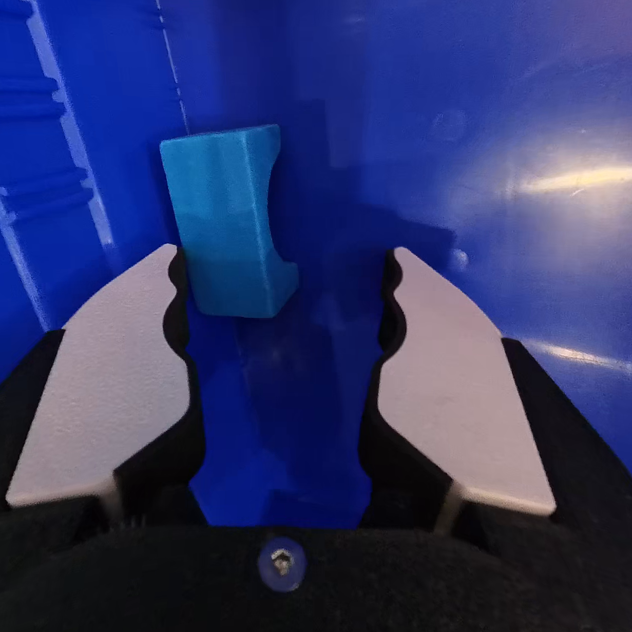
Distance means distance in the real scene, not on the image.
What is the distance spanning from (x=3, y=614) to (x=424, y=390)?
67 millimetres

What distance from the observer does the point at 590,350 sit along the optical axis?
14.8 cm

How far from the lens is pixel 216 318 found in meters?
0.17

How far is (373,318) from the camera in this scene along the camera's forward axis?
0.538ft

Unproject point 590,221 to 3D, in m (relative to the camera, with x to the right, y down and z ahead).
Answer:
(0.082, -0.030, 0.128)

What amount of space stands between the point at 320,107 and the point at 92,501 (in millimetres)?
124

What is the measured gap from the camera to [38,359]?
7.9 cm

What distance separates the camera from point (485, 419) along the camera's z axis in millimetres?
77

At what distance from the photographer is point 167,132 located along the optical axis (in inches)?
5.36

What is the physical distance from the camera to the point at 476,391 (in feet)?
0.27

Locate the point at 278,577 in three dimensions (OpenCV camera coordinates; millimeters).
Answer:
(-5, 33, 56)

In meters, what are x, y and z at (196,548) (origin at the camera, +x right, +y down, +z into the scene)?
(-0.015, 0.028, 0.053)

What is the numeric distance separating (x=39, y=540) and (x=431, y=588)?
0.163ft

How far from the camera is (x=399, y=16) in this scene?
114mm

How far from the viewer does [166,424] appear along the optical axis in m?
0.07
